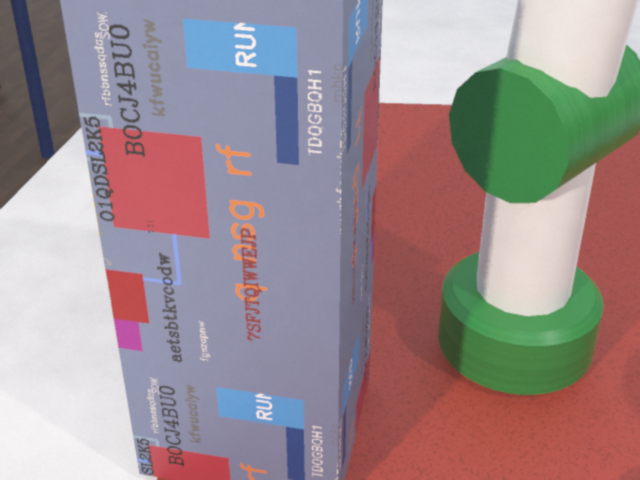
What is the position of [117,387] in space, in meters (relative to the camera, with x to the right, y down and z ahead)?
(-0.088, 0.064, 0.406)

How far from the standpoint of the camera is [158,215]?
287mm

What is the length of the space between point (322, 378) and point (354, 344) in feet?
0.10

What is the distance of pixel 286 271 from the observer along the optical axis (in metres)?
0.29

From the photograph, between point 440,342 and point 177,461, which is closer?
point 177,461

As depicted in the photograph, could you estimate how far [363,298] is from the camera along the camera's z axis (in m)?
0.35

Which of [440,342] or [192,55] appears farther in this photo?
[440,342]

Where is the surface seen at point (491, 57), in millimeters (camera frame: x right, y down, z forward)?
(128, -136, 694)

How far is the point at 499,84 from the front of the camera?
0.33 m

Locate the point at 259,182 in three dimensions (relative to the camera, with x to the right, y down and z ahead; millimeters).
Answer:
(-18, -17, 273)

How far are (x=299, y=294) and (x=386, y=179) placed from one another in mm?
260

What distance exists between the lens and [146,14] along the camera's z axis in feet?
0.82

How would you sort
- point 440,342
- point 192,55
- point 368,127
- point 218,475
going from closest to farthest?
point 192,55 < point 368,127 < point 218,475 < point 440,342

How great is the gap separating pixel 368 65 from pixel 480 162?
7.9cm

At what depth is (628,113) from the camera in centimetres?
34.5

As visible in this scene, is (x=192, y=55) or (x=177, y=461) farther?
(x=177, y=461)

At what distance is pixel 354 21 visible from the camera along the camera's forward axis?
25.7 cm

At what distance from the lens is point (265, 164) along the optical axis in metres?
0.27

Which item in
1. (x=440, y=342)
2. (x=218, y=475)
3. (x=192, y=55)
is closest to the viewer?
(x=192, y=55)

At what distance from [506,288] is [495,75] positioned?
0.10 meters

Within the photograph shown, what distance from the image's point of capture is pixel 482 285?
1.293ft

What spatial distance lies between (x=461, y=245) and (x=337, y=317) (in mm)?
206

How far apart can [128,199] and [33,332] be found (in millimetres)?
177
